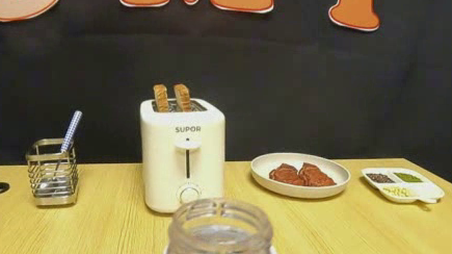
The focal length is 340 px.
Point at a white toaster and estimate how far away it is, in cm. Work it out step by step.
Pixel: (181, 132)
Edge pixels: (143, 157), (223, 152)
Span in the image = √((223 - 143)² + (157 - 152)²) = 80 px
Actual span ≈ 10.6 cm
Depth = focal length · actual span / span in the image = 340 · 10.6 / 80 = 45.0 cm
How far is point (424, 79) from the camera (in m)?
0.773
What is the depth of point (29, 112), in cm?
66.2
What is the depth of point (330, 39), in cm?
69.7
